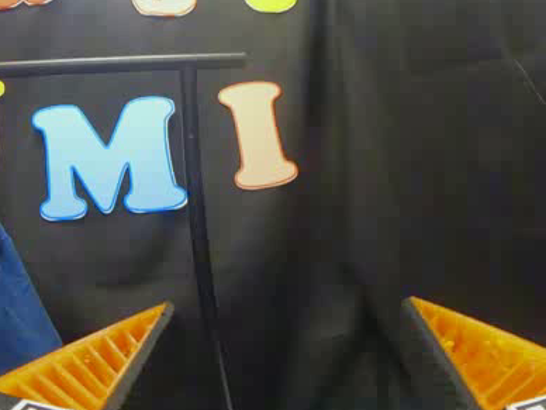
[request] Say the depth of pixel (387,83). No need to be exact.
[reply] approximately 41 inches
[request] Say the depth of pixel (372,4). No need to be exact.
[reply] approximately 42 inches
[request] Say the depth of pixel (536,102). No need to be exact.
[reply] approximately 26 inches
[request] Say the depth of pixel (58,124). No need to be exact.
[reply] approximately 39 inches
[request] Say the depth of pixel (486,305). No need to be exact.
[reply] approximately 32 inches
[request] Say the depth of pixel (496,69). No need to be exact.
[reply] approximately 29 inches
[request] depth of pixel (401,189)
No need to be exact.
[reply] approximately 41 inches
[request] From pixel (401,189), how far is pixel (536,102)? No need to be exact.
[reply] approximately 17 inches
